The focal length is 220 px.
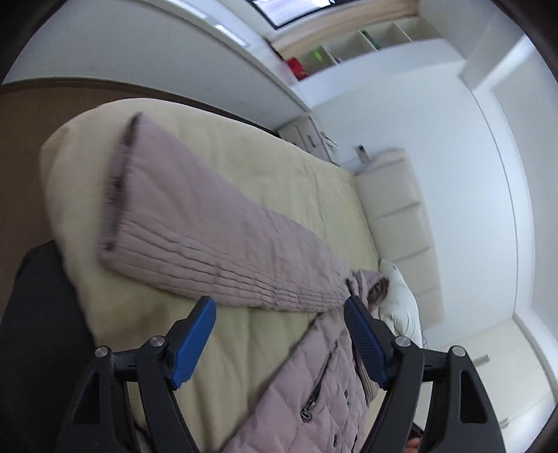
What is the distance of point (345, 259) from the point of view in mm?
730

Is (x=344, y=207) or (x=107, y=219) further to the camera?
(x=344, y=207)

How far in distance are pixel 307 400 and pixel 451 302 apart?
2.680 metres

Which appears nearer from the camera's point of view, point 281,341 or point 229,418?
point 229,418

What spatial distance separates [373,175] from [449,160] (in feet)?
3.169

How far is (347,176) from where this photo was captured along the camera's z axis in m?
1.764

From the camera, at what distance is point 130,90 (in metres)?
0.659

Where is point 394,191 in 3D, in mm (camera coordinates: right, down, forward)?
(1154, -483, 1884)

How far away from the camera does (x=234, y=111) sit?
136.4 cm

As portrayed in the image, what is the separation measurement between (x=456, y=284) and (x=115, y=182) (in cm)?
282.8

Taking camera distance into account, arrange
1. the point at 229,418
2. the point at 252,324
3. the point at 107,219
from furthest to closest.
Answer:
the point at 252,324, the point at 229,418, the point at 107,219

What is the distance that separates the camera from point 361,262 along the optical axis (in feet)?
3.413

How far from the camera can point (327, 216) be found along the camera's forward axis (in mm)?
690

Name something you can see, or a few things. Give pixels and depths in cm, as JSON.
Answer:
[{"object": "bed", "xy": [279, 195], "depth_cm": 38.8}]

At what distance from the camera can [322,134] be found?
6.132ft

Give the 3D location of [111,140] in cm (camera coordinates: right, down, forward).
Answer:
(-13.9, -8.3, 12.3)

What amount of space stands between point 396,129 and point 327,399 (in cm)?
242.5

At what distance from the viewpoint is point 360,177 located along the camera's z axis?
197.8 centimetres
